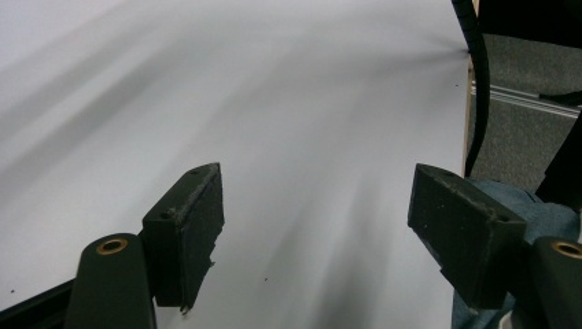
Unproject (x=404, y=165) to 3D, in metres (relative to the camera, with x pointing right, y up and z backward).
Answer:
(0.063, 0.000, -0.167)

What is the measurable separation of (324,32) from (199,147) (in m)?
0.150

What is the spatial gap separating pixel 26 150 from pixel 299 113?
167 mm

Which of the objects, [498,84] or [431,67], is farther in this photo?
[498,84]

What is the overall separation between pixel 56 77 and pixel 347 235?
0.237 meters

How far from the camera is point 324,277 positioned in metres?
0.131

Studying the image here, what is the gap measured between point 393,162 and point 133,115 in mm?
165

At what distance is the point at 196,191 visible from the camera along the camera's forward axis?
79 millimetres

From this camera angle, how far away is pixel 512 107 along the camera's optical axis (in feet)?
3.703

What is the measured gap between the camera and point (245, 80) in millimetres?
214

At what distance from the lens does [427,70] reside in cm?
21.7

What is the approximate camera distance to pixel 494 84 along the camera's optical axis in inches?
47.52

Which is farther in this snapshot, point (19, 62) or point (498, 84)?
point (498, 84)

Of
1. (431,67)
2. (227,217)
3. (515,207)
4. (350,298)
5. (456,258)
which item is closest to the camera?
(456,258)

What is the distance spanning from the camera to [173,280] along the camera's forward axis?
6.9 cm

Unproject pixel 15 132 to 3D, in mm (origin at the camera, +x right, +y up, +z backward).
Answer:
(-173, 21, -186)

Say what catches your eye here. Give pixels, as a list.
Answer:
- black cable (481, 82)

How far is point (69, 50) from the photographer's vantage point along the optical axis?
0.242m
